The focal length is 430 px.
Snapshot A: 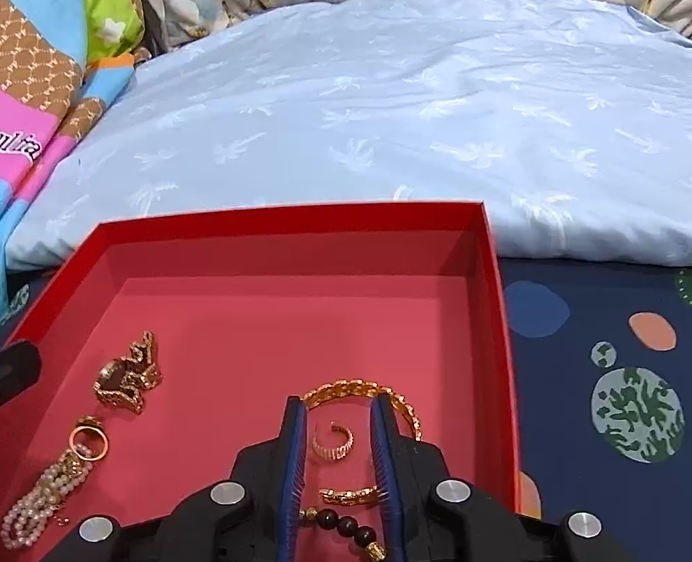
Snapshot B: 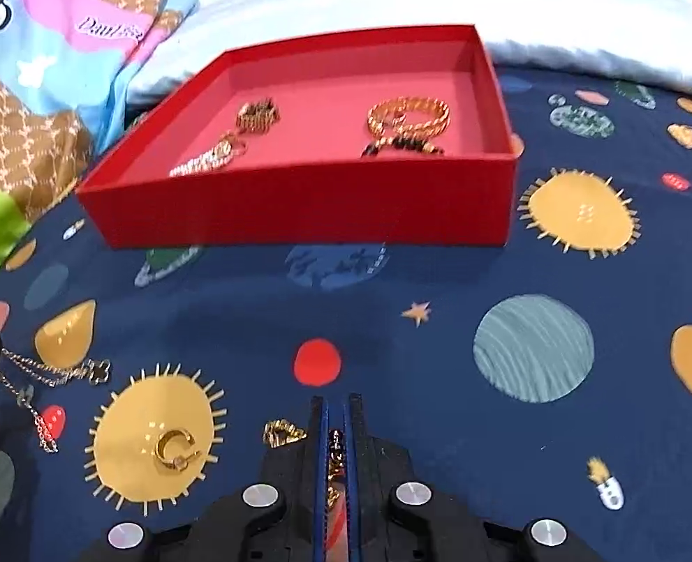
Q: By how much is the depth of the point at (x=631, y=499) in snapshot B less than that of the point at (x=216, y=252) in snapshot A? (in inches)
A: 5.6
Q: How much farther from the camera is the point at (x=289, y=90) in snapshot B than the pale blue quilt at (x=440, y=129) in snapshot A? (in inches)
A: 2.5
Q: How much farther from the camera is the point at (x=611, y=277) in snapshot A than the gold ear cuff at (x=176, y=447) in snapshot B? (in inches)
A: 2.6
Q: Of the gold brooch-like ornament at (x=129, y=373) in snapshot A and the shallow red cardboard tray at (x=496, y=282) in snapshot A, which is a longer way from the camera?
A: gold brooch-like ornament
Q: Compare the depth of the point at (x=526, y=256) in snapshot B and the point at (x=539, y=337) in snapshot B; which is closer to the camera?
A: point at (x=539, y=337) in snapshot B
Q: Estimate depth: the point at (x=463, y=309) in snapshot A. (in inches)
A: 8.7
